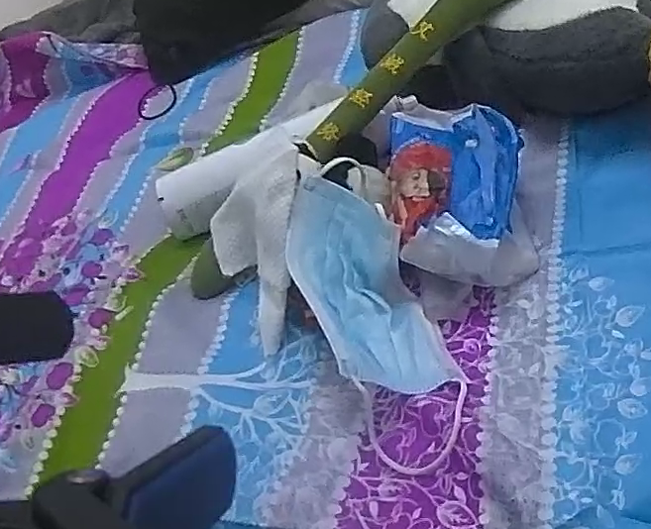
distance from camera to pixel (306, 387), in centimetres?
47.1 centimetres

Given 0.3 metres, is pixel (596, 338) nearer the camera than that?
No

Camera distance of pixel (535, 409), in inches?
15.4 inches

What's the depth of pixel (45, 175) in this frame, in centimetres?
81.1 centimetres

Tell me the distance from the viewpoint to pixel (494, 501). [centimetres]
36.5 centimetres

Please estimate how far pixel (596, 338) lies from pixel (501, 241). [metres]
0.088 metres

